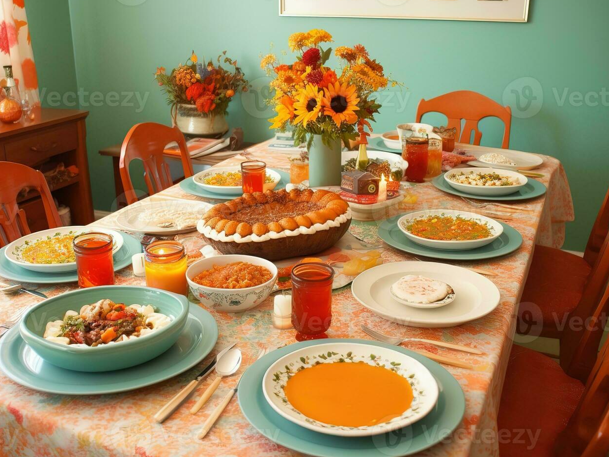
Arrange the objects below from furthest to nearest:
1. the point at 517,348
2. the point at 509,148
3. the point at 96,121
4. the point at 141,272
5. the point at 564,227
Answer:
1. the point at 96,121
2. the point at 509,148
3. the point at 564,227
4. the point at 517,348
5. the point at 141,272

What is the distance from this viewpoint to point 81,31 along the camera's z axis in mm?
3841

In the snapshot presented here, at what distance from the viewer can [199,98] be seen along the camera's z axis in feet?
10.9

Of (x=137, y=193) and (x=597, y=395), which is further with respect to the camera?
(x=137, y=193)

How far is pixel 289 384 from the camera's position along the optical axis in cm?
96

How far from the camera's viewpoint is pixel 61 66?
381cm

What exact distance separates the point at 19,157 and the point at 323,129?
72.7 inches

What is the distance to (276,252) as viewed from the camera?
4.79 feet

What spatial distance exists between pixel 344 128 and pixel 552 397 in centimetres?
91

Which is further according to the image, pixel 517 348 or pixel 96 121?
pixel 96 121

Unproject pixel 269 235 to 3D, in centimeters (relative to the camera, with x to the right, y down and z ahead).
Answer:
(-8, 2, 142)

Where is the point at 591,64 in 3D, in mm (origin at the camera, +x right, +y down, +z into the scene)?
(1409, -806, 3034)

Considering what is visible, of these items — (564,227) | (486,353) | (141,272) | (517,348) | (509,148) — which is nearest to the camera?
(486,353)

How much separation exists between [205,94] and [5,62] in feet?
3.46

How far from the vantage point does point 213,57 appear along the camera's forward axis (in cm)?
364

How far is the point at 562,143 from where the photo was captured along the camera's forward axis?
10.5ft

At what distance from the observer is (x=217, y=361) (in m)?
1.05

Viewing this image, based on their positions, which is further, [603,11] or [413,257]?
[603,11]

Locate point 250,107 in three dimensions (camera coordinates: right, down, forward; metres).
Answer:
(-0.33, -0.72, 3.68)

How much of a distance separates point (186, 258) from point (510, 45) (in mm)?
2443

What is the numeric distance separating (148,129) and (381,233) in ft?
3.77

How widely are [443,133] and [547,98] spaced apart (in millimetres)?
948

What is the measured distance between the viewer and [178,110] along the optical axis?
11.5 ft
